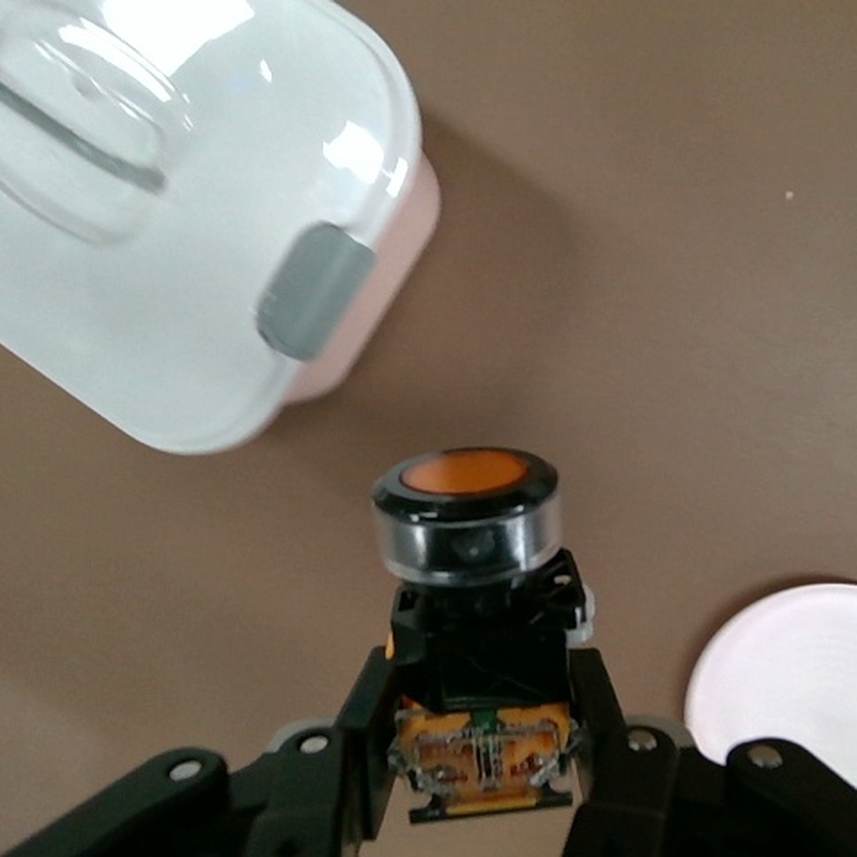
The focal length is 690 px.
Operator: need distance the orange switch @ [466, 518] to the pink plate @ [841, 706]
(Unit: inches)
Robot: 17 in.
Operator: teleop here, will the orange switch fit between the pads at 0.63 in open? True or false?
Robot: False.
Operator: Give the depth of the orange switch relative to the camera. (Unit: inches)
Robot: 5 in.
